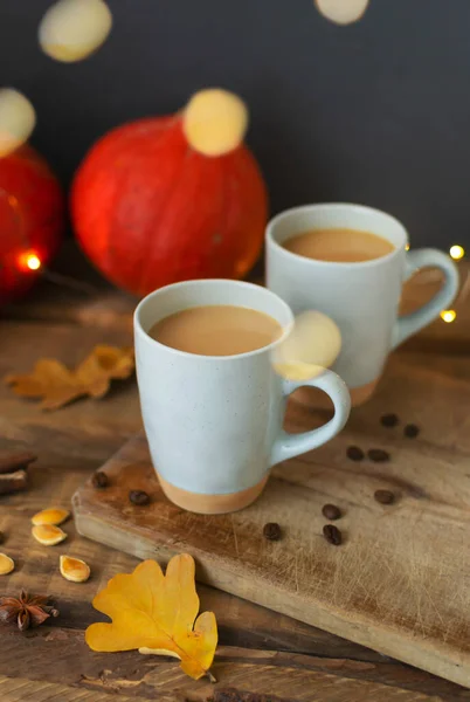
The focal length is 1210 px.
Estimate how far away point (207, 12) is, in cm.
88.0
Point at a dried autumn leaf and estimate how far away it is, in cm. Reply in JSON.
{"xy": [157, 616], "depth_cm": 62.9}
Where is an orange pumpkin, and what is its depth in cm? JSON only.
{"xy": [172, 198], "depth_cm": 83.2}
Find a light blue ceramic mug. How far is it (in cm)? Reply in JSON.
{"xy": [221, 404], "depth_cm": 63.3}
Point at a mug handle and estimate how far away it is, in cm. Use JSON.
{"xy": [320, 433], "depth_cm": 66.8}
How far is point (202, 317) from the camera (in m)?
0.69
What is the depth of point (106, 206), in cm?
84.7
